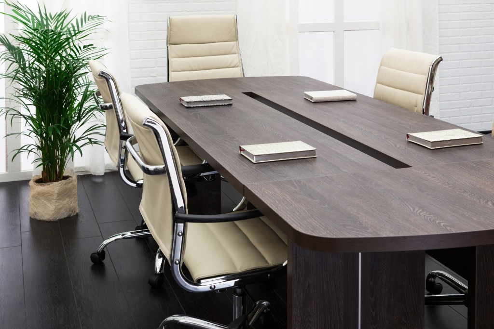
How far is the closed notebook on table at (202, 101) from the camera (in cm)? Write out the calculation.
Edges: (180, 102), (232, 99)
Real size: about 24.9 cm
Apparent size = sqrt((232 - 180)^2 + (102 - 99)^2) = 52 px
Focal length: about 580 px
Distance = focal length * real size / apparent size = 580 * 24.9 / 52 = 277.7 cm
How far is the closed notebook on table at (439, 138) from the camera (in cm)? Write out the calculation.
Edges: (410, 142), (482, 135)
Real size: about 24.5 cm
Apparent size = sqrt((482 - 410)^2 + (142 - 135)^2) = 72 px
Distance = focal length * real size / apparent size = 580 * 24.5 / 72 = 197.4 cm
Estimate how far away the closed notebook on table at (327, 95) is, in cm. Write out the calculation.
Edges: (303, 97), (356, 94)
Real size: about 26.2 cm
Apparent size = sqrt((356 - 303)^2 + (97 - 94)^2) = 53 px
Distance = focal length * real size / apparent size = 580 * 26.2 / 53 = 286.7 cm
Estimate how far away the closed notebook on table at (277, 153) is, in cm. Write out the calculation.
Edges: (241, 154), (315, 148)
Real size: about 23.9 cm
Apparent size = sqrt((315 - 241)^2 + (154 - 148)^2) = 74 px
Distance = focal length * real size / apparent size = 580 * 23.9 / 74 = 187.3 cm
